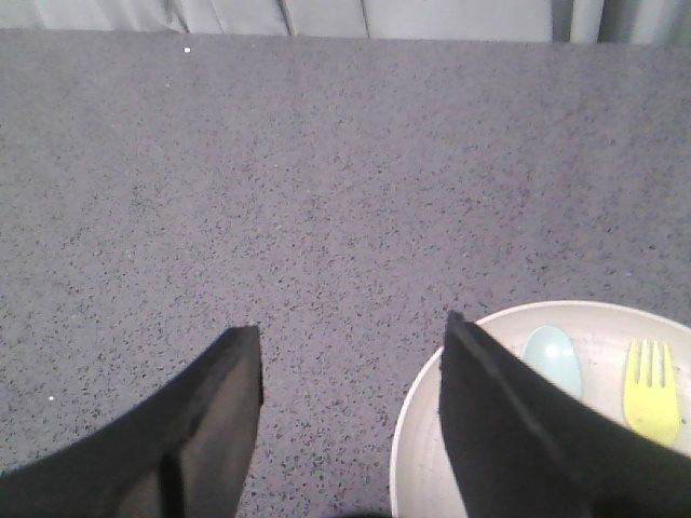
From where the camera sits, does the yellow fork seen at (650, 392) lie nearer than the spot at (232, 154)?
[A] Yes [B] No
A
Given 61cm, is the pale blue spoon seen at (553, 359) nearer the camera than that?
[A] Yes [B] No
A
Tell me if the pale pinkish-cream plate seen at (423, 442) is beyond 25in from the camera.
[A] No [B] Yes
A
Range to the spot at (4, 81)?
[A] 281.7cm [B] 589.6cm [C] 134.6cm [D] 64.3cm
D
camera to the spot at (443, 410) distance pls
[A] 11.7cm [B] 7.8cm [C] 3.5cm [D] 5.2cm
A
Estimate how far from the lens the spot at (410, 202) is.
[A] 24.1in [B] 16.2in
B
